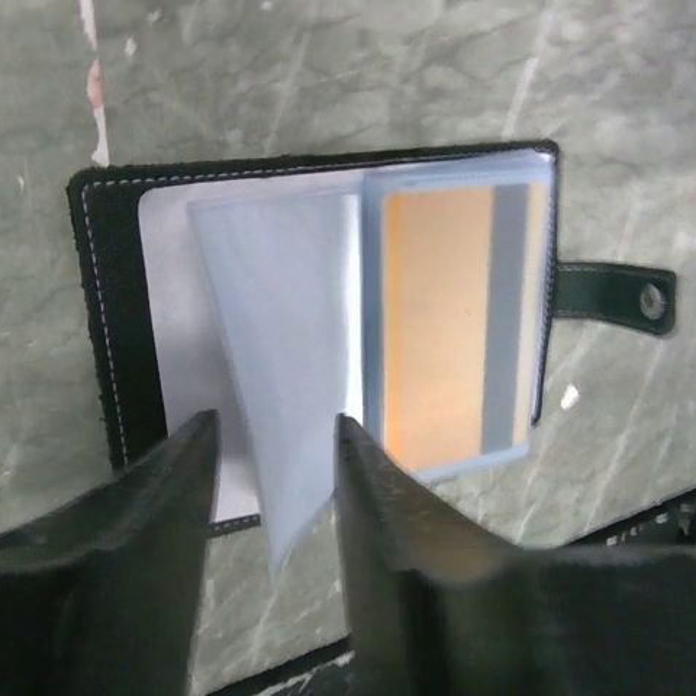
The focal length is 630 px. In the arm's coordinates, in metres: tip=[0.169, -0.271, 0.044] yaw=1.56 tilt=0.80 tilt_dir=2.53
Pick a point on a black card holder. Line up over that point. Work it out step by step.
Black card holder: at (612, 293)
Where the gripper would land: (244, 403)
Error right in the picture: about 0.123 m
Error up in the picture: about 0.023 m
Picture right, in the arm's axes = (cos(yaw), sin(yaw)) = (cos(1.56), sin(1.56)) = (0.011, 1.000)
Picture up, in the arm's axes = (-sin(yaw), cos(yaw)) = (-1.000, 0.011)
Move = error right * picture right + error up * picture up = 0.123 * (0.011, 1.000) + 0.023 * (-1.000, 0.011) = (-0.022, 0.123) m
Target = tip + move = (0.169, -0.271) + (-0.022, 0.123) = (0.147, -0.148) m
Distance to move = sqrt((-0.022)^2 + 0.123^2) = 0.125 m
Lined up already (within 0.02 m)? 0.125 >= 0.02, so no
